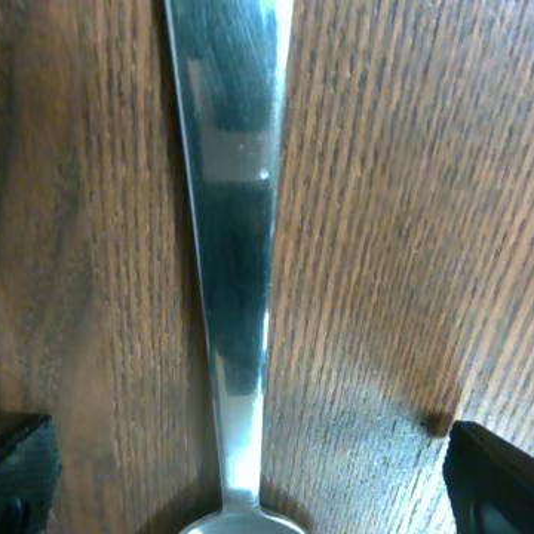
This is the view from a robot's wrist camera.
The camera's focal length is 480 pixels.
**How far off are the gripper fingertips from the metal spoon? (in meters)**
0.07 m.

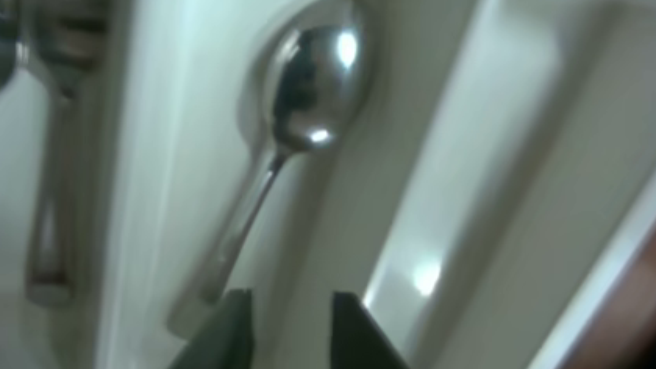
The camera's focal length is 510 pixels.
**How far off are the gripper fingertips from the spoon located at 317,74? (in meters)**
0.13 m.

